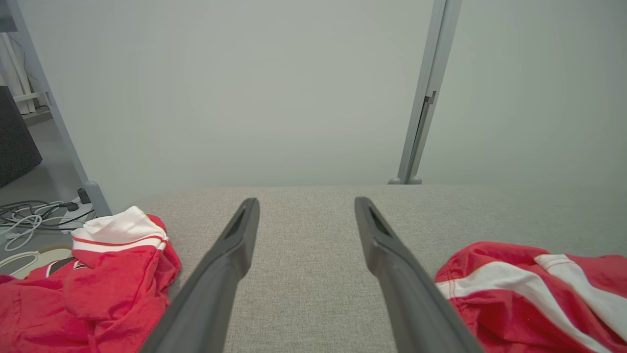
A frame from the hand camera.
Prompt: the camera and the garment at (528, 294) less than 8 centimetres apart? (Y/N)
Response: N

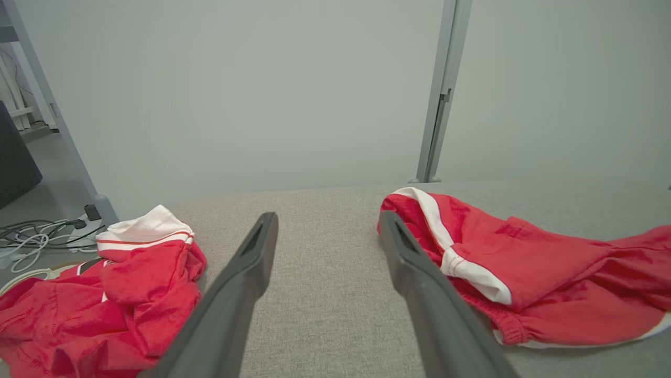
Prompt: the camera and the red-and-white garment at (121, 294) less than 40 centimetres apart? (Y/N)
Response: Y

